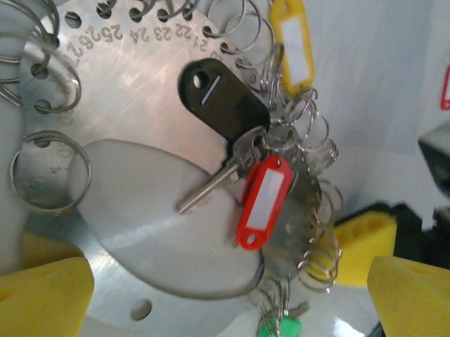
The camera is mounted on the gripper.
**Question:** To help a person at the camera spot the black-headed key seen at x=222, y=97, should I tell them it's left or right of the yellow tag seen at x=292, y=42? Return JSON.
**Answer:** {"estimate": "left"}

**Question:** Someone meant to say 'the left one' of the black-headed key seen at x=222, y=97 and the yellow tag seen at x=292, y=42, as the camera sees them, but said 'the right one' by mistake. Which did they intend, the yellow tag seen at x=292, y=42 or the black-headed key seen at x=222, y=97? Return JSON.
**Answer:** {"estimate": "the black-headed key"}

